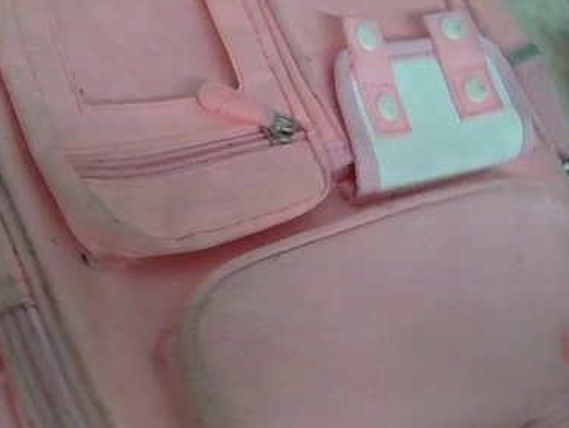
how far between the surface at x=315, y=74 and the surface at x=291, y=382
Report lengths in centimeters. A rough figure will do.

I'd say 15 centimeters.

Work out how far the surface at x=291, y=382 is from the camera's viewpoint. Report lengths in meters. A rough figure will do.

Its depth is about 0.18 meters.

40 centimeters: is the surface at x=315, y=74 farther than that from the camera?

no

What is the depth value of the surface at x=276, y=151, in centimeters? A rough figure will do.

It's 24 centimeters away.

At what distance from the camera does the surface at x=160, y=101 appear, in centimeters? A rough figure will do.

22 centimeters or so.

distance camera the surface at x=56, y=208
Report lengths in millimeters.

The camera is 176 millimeters from the surface at x=56, y=208.

